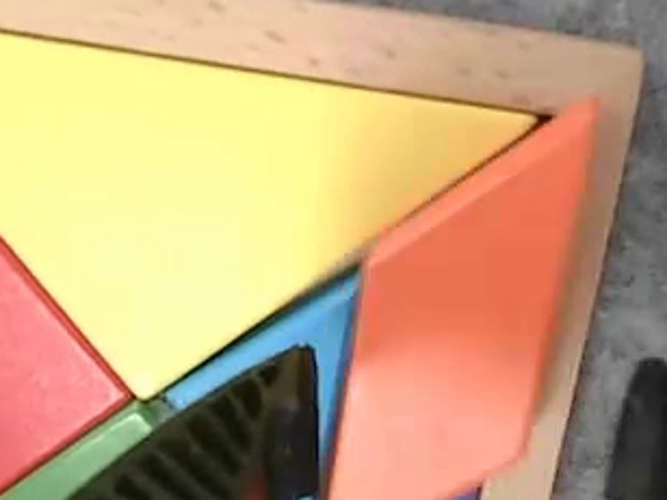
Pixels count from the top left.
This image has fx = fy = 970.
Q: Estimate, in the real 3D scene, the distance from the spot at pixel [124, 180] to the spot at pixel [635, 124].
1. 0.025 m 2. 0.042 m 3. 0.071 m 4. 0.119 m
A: 3
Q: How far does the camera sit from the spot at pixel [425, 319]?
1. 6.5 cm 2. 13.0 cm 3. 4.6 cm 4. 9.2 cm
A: 2
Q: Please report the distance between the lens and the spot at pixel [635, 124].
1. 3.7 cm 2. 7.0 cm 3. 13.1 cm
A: 3
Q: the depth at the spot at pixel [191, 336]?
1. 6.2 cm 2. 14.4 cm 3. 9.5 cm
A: 2
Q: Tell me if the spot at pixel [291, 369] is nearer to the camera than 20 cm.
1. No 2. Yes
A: 2
